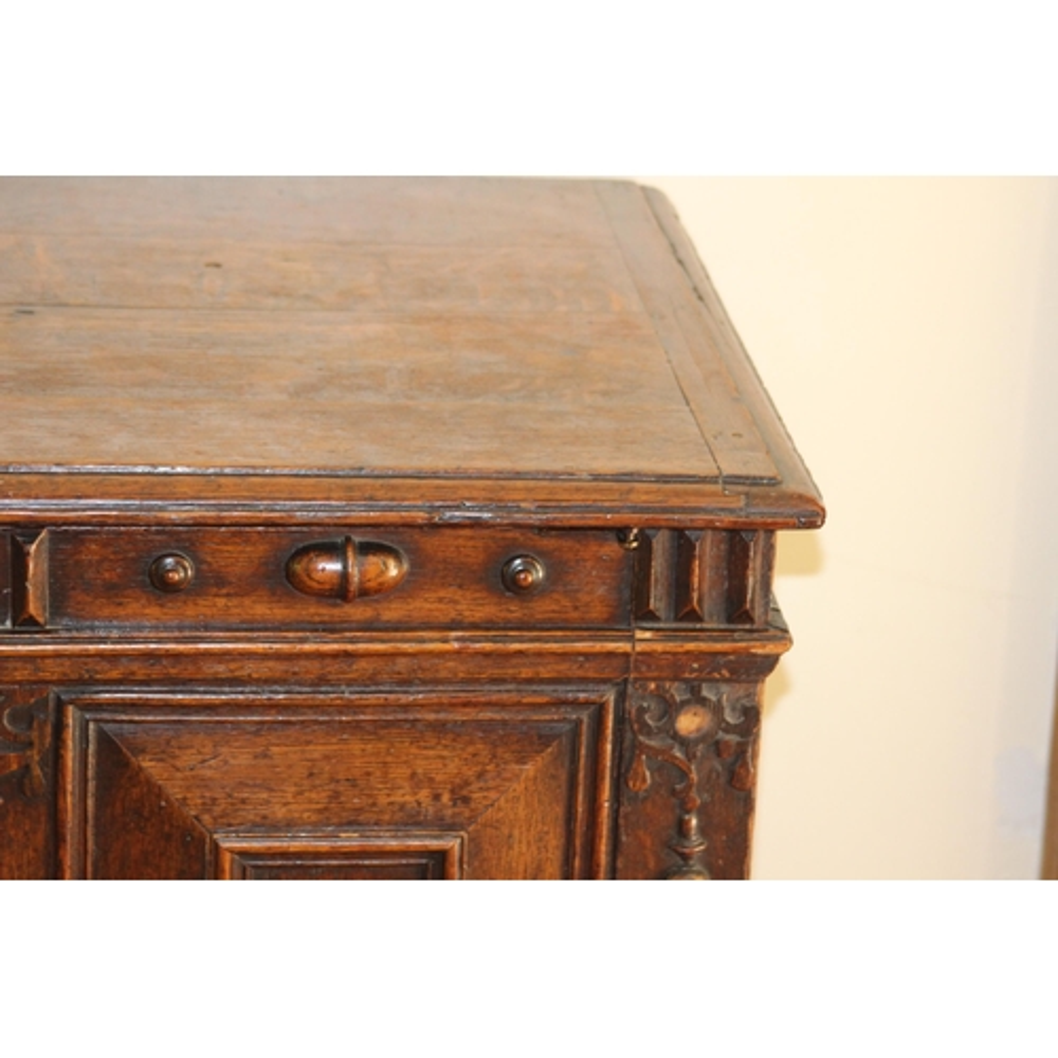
* **the carved oval pull seen at [345, 568] long side:** 0.07 metres
* **the raised panel seen at [337, 786] camera range:** 1.72 metres
* **the carved oval pull seen at [345, 568] depth from viewpoint:** 1.64 metres
